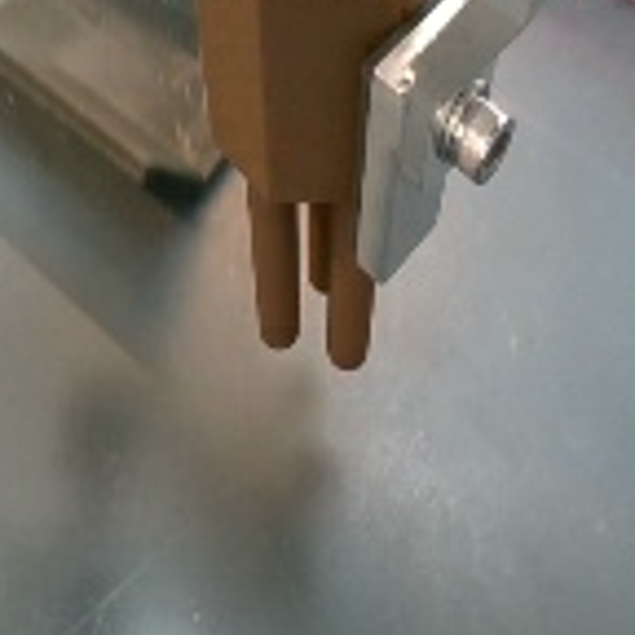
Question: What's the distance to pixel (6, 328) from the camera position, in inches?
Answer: It's roughly 9.2 inches from the lens.

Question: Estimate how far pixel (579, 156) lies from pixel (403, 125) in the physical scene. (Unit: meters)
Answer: The distance is about 0.192 meters.

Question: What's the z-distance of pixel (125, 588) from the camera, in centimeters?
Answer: It's 20.3 centimeters away.

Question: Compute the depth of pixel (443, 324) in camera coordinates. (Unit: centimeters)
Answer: Depth: 24.4 centimeters.

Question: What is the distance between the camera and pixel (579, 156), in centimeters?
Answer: About 27.8 centimeters from the camera.

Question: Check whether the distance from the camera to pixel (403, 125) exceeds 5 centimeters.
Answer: Yes

